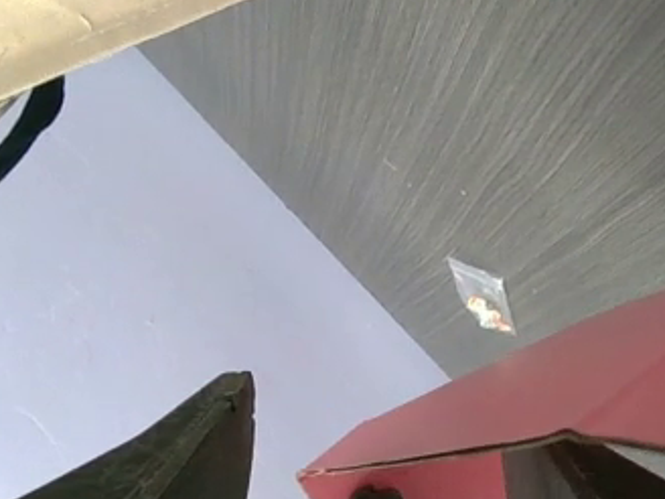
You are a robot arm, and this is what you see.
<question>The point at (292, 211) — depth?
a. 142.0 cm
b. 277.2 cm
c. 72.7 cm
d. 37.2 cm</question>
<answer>c. 72.7 cm</answer>
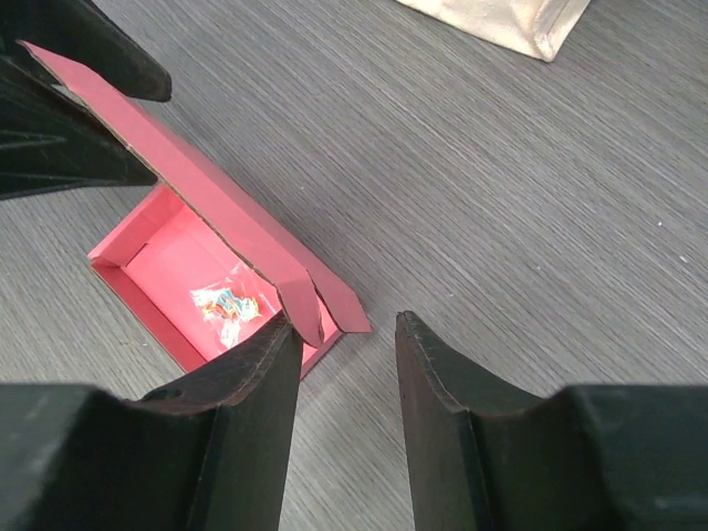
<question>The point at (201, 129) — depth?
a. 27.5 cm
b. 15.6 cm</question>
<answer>a. 27.5 cm</answer>
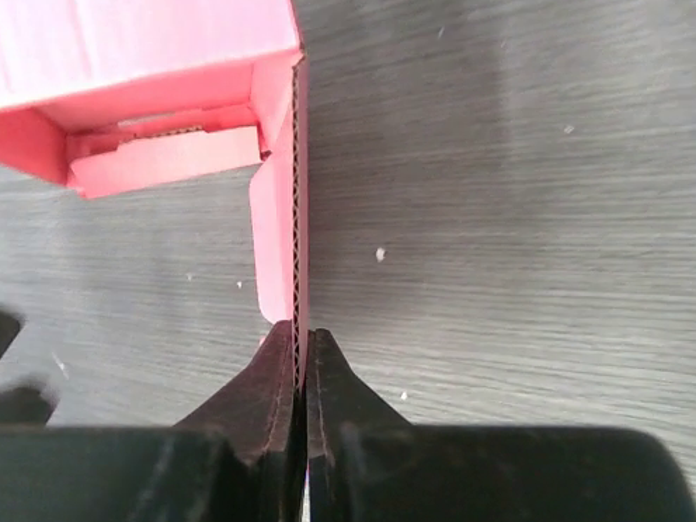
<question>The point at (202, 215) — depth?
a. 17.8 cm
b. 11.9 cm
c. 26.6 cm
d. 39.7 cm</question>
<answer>c. 26.6 cm</answer>
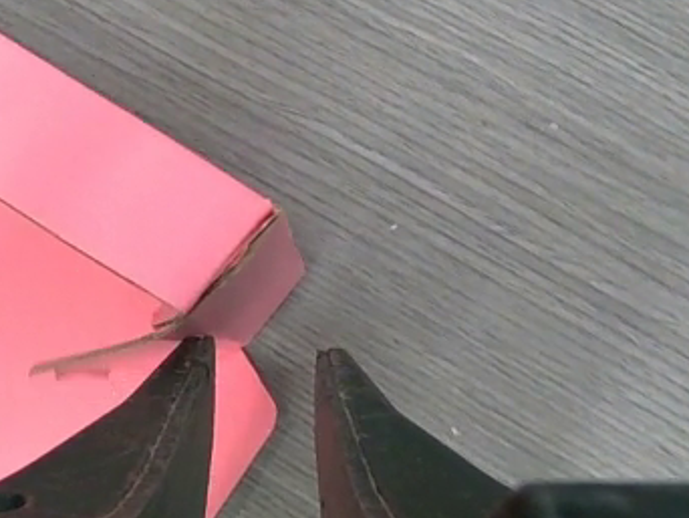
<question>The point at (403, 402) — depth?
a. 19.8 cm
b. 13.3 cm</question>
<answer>a. 19.8 cm</answer>
